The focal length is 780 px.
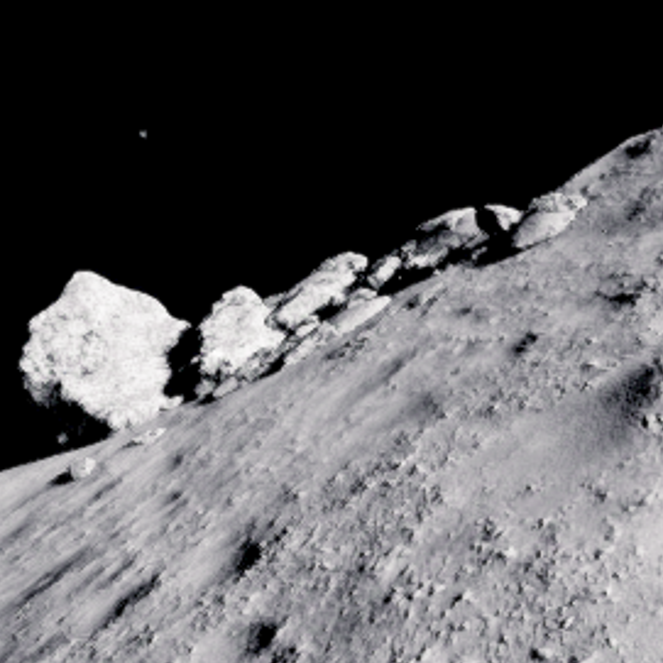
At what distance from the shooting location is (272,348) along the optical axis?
45.3ft

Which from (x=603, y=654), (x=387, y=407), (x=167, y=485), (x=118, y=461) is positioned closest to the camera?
(x=603, y=654)

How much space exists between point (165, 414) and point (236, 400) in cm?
212

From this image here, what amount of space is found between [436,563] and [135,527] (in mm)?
4665

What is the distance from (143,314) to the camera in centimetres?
1596

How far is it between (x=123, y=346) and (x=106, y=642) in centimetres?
961

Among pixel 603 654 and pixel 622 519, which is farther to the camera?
pixel 622 519

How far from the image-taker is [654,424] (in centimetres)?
495

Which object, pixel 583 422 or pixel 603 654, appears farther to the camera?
pixel 583 422

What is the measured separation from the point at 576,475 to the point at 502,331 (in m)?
3.99

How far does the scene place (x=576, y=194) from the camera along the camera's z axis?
13.1m

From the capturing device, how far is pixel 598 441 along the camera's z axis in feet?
16.9

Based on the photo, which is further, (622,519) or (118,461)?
(118,461)

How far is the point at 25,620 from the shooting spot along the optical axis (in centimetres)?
745

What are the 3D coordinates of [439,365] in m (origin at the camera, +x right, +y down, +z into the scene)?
(1.16, 0.30, 8.76)

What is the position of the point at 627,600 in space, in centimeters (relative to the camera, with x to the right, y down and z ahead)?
(126, 110, 363)

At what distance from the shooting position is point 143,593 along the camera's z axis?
6.70 m

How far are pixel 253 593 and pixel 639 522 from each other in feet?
8.89

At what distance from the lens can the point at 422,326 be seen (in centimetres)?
1050

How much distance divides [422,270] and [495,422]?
7.70 m

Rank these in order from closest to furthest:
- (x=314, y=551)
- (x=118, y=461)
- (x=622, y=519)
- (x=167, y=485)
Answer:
1. (x=622, y=519)
2. (x=314, y=551)
3. (x=167, y=485)
4. (x=118, y=461)

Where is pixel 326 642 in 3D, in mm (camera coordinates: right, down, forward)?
(-30, 1609, 4634)

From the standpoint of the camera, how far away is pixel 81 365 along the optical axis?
14790 mm
